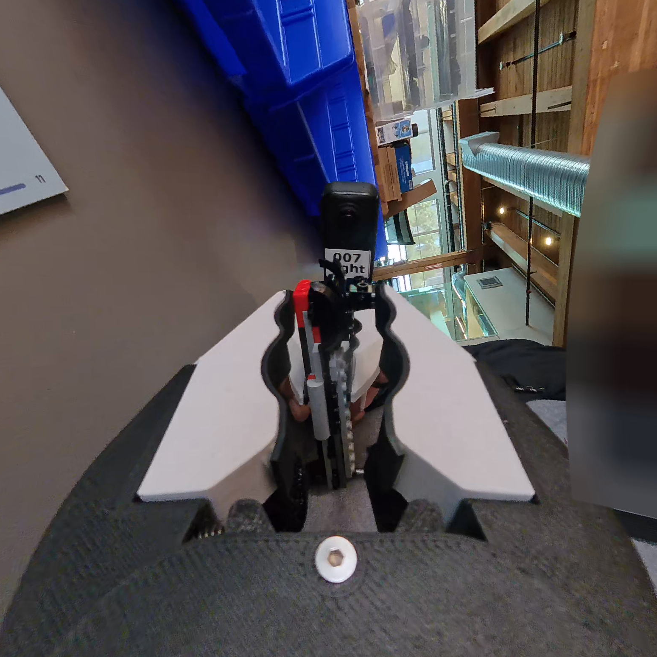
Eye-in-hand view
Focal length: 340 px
<question>Is the gap between the camera and the lego assembly located at [331, 384] smaller than 100 mm? True or false?</question>
<answer>false</answer>
<question>For this image, determine the depth of the surface at [403, 237].</question>
<answer>2374 mm</answer>
<question>Where along the depth axis is the surface at [30, 554], counting from the camera?</question>
<answer>95 mm</answer>
<question>Determine the distance from the lego assembly located at [331, 384] to the surface at [18, 402].</question>
<answer>109 mm</answer>
<question>Which has the lower depth value, the surface at [108, 338] or the surface at [370, 442]?</question>
<answer>the surface at [108, 338]</answer>
<question>Is the surface at [18, 402] out past 200 mm from the camera? True or false?</question>
<answer>false</answer>
<question>Say the depth of the surface at [569, 608].</question>
<answer>45 mm</answer>
